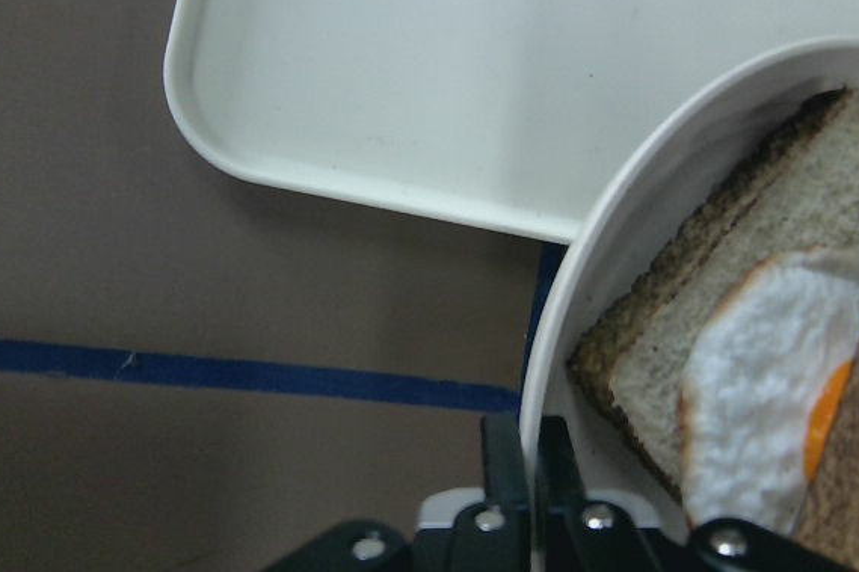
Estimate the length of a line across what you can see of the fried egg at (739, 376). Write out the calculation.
Physical size ≈ 3.3 cm
Edges: (688, 359), (835, 410)
Size in the image = √((835 − 688)² + (410 − 359)²) = 156 px
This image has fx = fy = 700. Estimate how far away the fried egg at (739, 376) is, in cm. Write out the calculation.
Depth = focal length × physical size / size in the image = 700 × 3.3 / 156 = 14.8 cm
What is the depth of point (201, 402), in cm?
23.1
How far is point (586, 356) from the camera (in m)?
0.162
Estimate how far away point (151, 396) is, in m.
0.227
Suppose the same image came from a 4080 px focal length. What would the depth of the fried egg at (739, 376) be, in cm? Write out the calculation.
Depth = focal length × physical size / size in the image = 4080 × 3.3 / 156 = 86.3 cm
